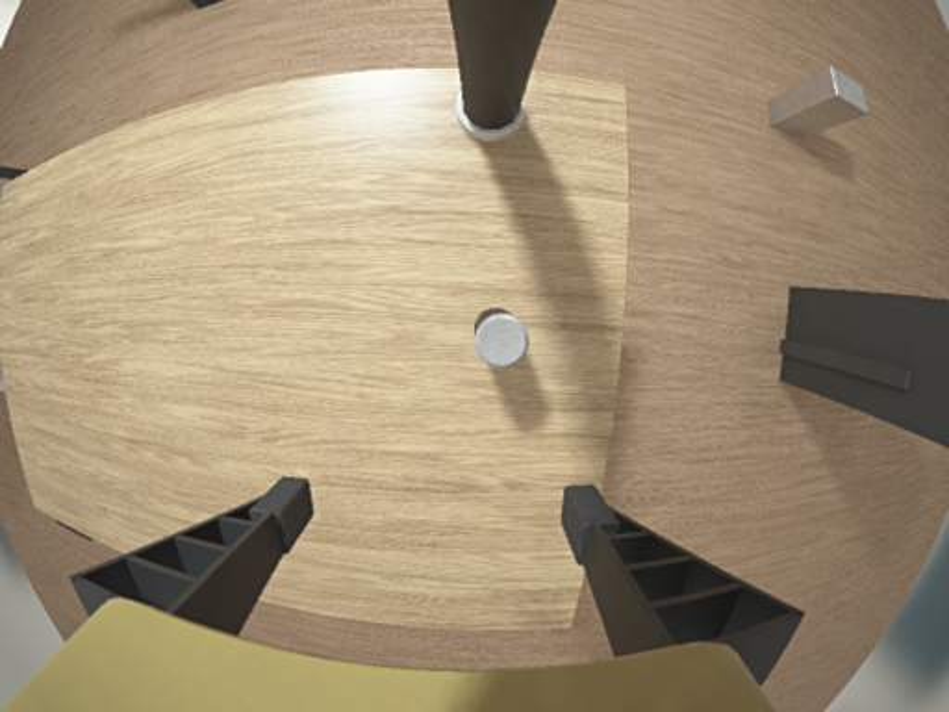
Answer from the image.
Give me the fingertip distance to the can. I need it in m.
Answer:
0.274 metres, roughly.
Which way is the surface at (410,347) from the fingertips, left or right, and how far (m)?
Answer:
Probably 0.065 metres left.
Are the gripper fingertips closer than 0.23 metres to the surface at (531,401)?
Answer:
Nope.
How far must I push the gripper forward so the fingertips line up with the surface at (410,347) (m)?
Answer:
Roughly 0.406 metres ahead of the tips.
